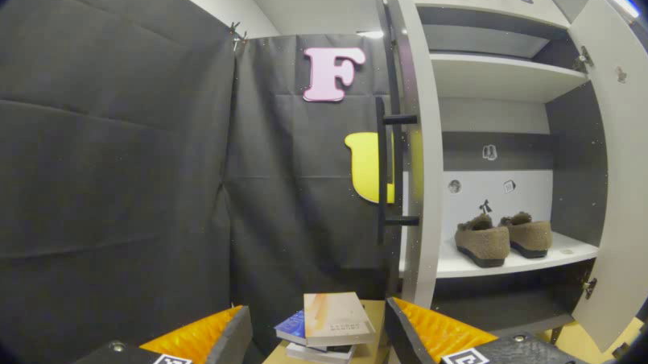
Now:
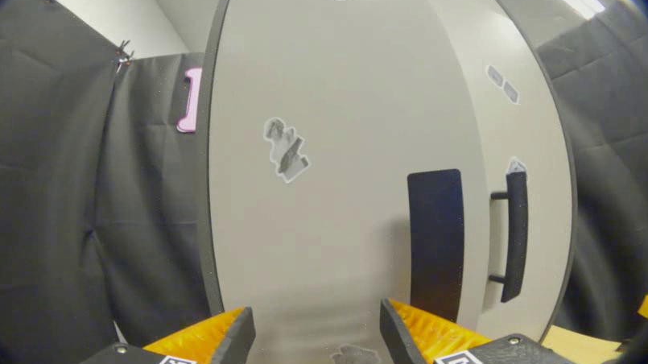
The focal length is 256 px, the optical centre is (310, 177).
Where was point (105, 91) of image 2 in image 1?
[228, 65]
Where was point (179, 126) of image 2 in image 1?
[306, 96]
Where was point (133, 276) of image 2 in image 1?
[257, 224]
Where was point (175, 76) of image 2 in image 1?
[294, 54]
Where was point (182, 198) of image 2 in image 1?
[311, 156]
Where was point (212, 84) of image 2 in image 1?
[394, 65]
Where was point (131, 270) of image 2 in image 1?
[257, 218]
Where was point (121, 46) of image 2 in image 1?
[233, 27]
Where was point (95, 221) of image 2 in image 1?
[224, 176]
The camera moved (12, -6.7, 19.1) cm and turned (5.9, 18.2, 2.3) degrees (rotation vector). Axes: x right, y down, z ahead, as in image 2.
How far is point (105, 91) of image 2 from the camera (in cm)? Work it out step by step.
Same point in image 1: (228, 65)
Lens distortion: too large to triangulate
Depth ≈ 76.4 cm
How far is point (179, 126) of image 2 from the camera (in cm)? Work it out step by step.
Same point in image 1: (306, 96)
Lens distortion: too large to triangulate
Depth ≈ 86.2 cm
